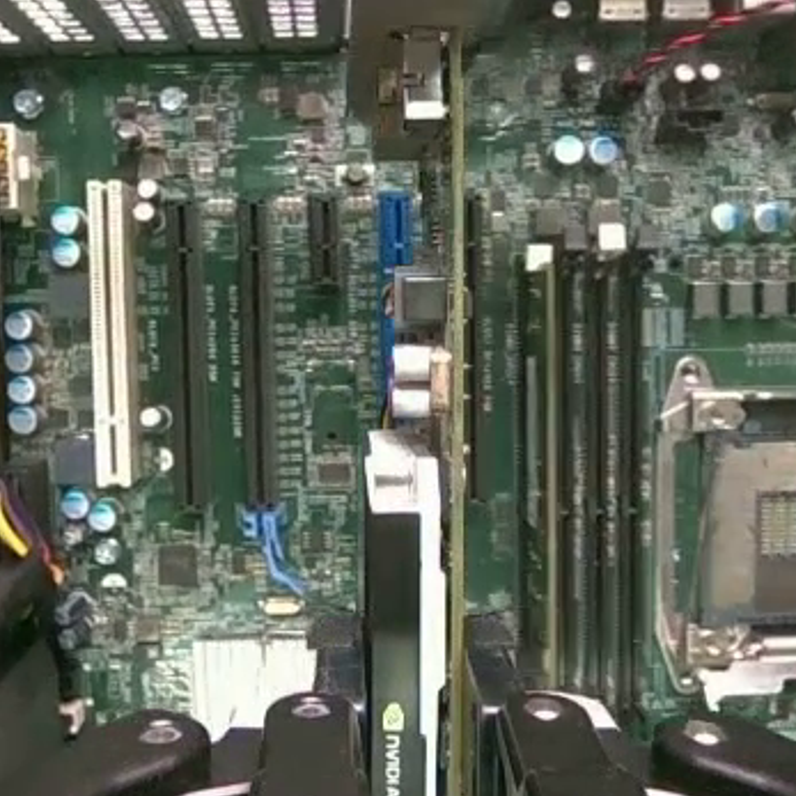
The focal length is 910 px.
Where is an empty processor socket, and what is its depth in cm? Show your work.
Position in the image: (783, 528)
Edge pixels: (776, 383), (784, 656)
Span in the image = √((784 - 776)² + (656 - 383)²) = 273 px
True span ≈ 8.3 cm
Depth = focal length × true span / span in the image = 910 × 8.3 / 273 = 27.7 cm
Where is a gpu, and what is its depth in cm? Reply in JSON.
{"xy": [404, 563], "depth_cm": 13.2}
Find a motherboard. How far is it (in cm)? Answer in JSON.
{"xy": [221, 104], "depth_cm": 26.4}
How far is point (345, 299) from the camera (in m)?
0.268
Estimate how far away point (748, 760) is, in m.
0.094
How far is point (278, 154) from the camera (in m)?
0.265
